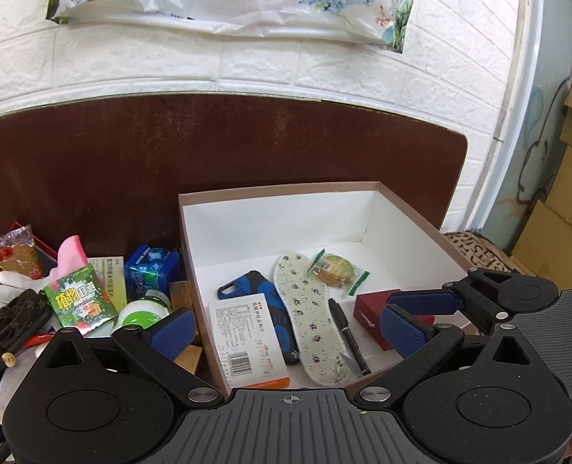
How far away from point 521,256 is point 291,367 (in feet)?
4.021

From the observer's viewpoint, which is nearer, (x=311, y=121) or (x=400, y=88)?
(x=311, y=121)

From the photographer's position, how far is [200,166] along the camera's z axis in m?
0.337

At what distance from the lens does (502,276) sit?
158 mm

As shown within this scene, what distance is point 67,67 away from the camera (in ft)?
0.726

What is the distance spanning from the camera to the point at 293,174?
0.393 metres

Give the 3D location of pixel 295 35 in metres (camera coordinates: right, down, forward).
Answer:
(0.010, -0.241, 0.300)

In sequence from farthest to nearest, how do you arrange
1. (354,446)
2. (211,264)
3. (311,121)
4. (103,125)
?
1. (211,264)
2. (311,121)
3. (103,125)
4. (354,446)

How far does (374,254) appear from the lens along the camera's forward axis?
477 mm

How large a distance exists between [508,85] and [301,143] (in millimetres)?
636

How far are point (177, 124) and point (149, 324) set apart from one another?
0.215 m

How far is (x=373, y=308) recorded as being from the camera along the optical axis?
1.087ft

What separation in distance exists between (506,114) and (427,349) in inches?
31.42

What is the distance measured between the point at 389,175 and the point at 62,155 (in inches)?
18.63

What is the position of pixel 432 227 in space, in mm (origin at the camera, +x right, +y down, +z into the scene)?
(194, -7, 356)

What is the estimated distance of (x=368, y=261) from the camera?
0.467 m

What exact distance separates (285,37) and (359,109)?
0.467ft

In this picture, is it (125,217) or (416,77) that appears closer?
(125,217)

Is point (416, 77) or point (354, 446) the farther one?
point (416, 77)

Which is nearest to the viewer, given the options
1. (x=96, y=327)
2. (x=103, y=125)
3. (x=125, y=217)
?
(x=96, y=327)

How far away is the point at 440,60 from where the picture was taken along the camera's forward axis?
0.420 metres

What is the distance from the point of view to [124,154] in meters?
0.290

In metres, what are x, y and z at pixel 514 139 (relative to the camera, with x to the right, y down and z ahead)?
(0.620, -0.257, 0.593)
